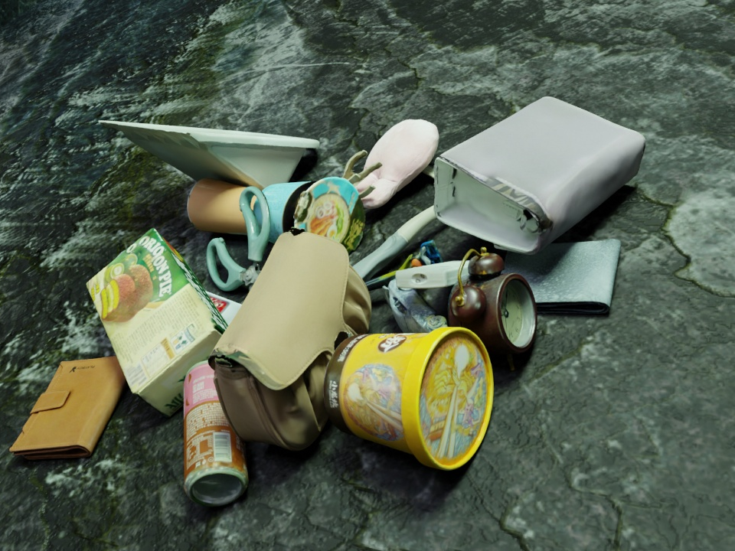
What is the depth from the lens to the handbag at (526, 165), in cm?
77.0
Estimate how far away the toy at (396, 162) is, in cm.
94.6
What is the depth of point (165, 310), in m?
0.800
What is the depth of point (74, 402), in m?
0.797
